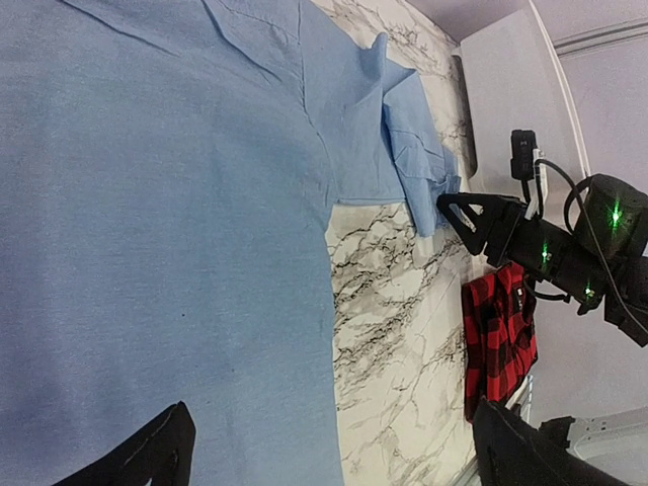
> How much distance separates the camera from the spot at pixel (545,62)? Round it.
35 cm
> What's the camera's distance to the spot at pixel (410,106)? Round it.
35 cm
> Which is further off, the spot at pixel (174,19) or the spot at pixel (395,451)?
the spot at pixel (395,451)
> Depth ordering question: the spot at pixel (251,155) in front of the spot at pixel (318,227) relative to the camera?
yes
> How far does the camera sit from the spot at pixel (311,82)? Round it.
26 cm
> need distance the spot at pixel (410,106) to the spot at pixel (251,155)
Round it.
22 cm
